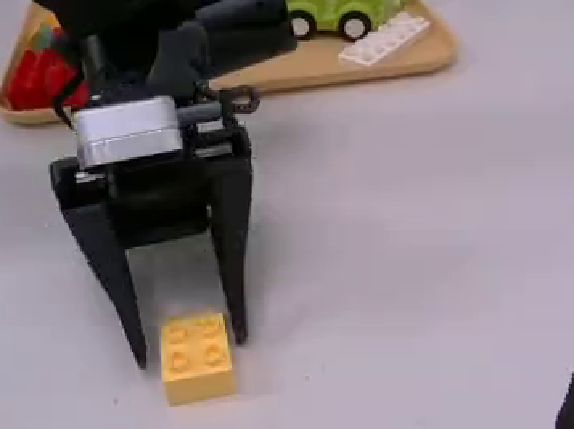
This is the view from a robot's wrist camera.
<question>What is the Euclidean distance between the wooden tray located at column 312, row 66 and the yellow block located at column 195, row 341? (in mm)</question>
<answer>295</answer>
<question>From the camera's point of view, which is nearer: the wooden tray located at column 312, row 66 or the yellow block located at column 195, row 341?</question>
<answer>yellow block</answer>
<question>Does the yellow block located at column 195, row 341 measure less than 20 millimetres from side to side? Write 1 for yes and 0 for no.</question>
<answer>0</answer>
